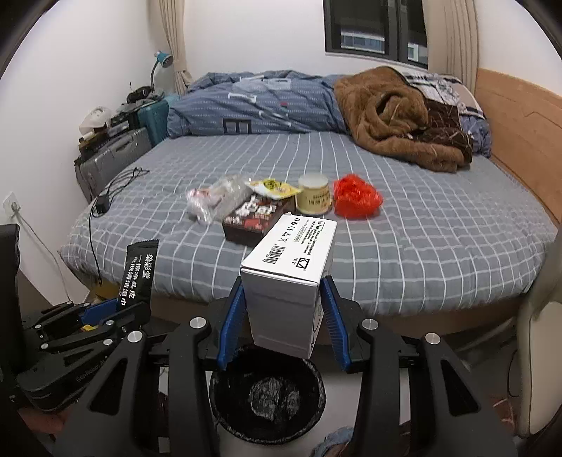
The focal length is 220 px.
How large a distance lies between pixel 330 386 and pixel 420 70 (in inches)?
73.34

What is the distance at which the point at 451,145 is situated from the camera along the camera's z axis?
629mm

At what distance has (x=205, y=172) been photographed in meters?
0.661

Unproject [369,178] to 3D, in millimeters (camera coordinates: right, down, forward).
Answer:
(252, -154, 609)

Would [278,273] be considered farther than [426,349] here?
Yes

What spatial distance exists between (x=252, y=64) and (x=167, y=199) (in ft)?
3.767

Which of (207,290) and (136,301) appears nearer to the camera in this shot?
(136,301)

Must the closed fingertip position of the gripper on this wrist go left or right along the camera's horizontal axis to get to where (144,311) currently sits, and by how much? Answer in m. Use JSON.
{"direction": "left", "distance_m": 0.124}

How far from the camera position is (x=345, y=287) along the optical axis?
1.124 ft

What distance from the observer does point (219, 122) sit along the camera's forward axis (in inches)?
38.89

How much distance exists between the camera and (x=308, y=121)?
38.02 inches

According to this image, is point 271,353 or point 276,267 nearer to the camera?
point 276,267

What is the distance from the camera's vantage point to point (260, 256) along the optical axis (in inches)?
4.49

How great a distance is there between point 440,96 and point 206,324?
4.650 feet

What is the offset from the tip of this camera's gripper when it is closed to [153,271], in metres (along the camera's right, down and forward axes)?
(-0.120, 0.001, 0.038)

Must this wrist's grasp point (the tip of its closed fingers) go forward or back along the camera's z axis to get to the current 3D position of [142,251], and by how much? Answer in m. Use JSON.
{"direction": "forward", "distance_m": 0.043}

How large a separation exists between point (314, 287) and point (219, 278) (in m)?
0.309

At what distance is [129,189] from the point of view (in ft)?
2.049

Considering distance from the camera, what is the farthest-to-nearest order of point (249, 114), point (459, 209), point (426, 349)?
point (249, 114)
point (459, 209)
point (426, 349)

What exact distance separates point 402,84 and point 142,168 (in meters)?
1.279

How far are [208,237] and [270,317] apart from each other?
342mm

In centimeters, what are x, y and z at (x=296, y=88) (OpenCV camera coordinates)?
(5.3, -71.2, 92.6)

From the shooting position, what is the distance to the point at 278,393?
1.912 ft

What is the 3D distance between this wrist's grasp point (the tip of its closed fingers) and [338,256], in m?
0.261

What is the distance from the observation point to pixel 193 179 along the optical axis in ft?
2.088

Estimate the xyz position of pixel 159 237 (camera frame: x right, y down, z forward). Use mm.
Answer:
(-293, 19, 444)

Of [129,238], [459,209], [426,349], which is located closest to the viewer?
[426,349]
